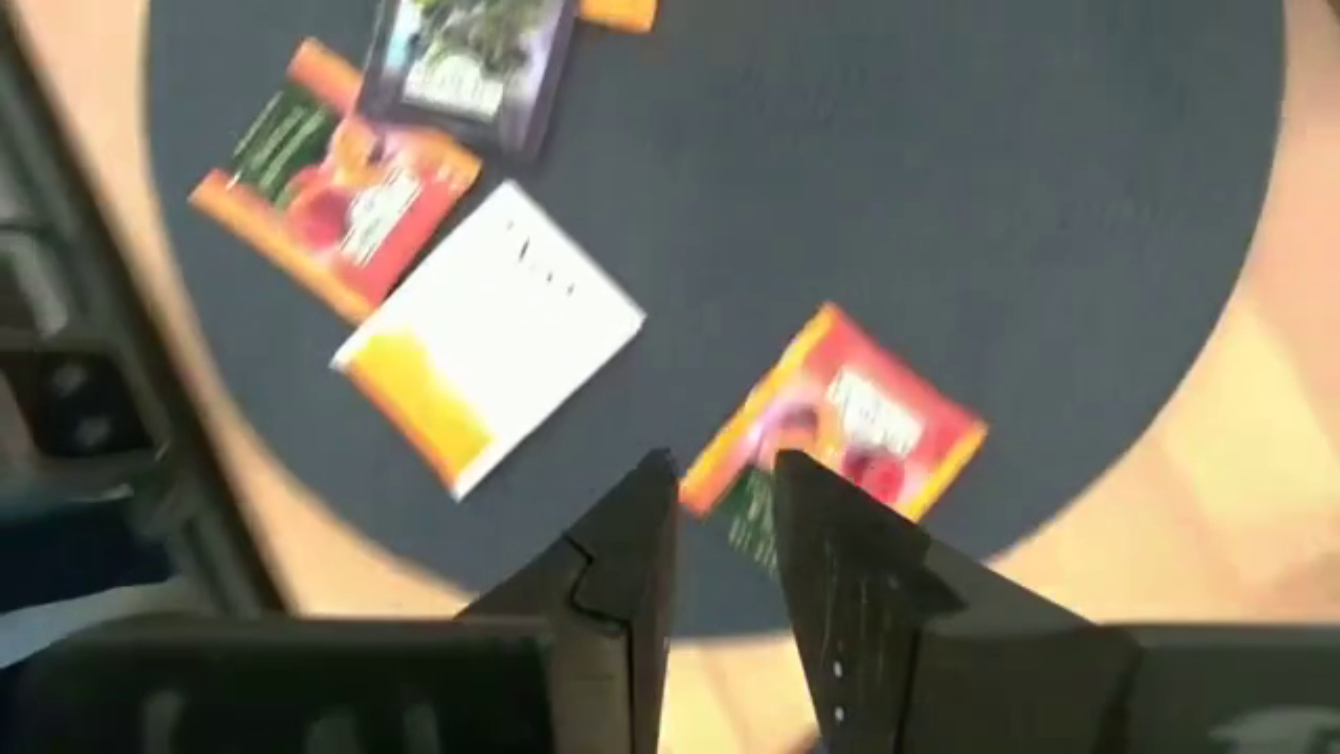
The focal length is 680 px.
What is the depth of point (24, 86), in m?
0.245
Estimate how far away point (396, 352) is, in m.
0.222
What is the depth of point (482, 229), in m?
0.222
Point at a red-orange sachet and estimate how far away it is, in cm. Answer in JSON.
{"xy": [859, 428], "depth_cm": 21.4}
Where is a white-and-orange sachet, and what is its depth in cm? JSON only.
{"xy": [493, 334], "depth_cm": 21.9}
